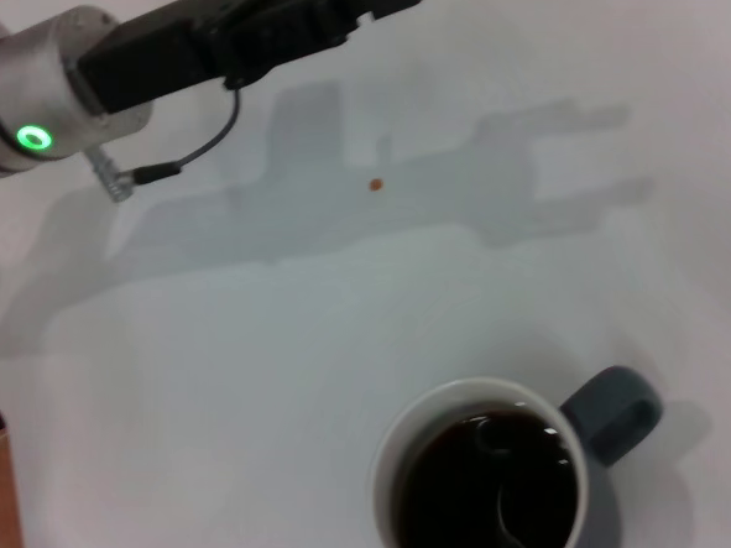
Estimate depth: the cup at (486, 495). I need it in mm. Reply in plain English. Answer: The distance from the camera to the cup at (486, 495) is 301 millimeters.
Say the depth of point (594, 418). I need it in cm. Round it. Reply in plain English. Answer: The distance between the lens and point (594, 418) is 30 centimeters.
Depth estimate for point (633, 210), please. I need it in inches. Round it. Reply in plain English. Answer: The depth of point (633, 210) is 15 inches.
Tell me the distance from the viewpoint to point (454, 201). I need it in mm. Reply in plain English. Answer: Point (454, 201) is at a depth of 418 millimeters.
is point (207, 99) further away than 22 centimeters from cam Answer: yes
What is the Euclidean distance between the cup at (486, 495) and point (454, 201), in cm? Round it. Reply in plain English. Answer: The cup at (486, 495) and point (454, 201) are 17 centimeters apart.
